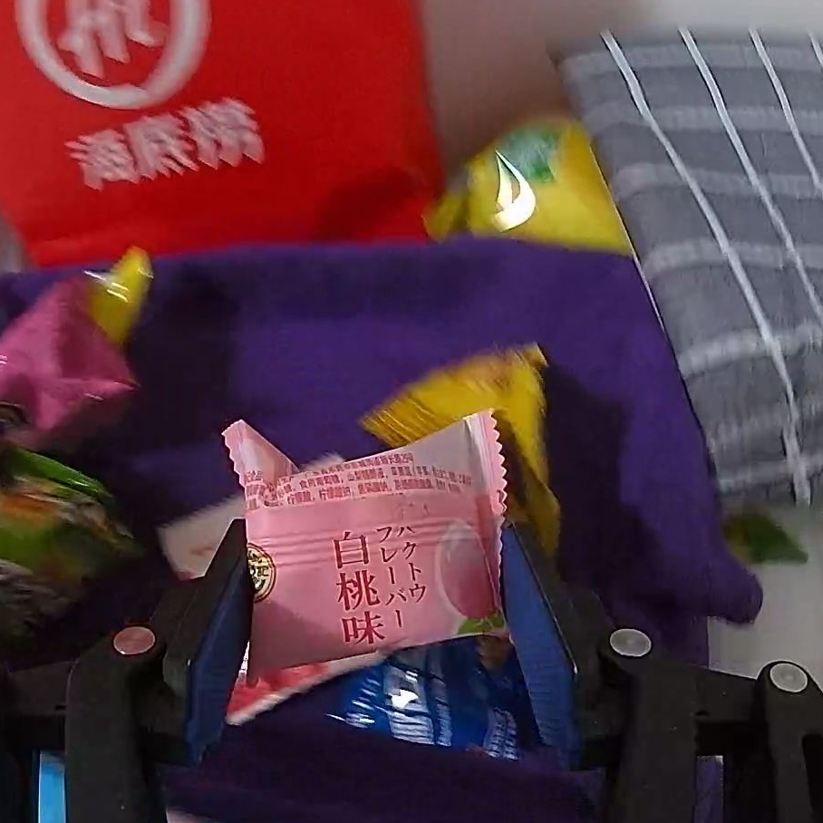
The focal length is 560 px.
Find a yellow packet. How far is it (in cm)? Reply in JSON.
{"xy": [535, 186], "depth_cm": 22.2}
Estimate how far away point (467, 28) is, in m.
0.254
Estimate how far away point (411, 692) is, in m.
0.130
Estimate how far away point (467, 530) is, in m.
0.110
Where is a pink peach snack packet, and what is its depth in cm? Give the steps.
Location: (373, 554)
Edges: (248, 550), (501, 523)
Size in pixels = sqrt((501 - 248)^2 + (550 - 523)^2) = 254 px
True size: about 5.2 cm
Depth = focal length * true size / size in pixels = 560 * 5.2 / 254 = 11.5 cm
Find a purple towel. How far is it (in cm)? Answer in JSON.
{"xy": [293, 342], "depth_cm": 23.9}
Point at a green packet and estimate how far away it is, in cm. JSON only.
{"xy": [16, 554], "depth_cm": 14.2}
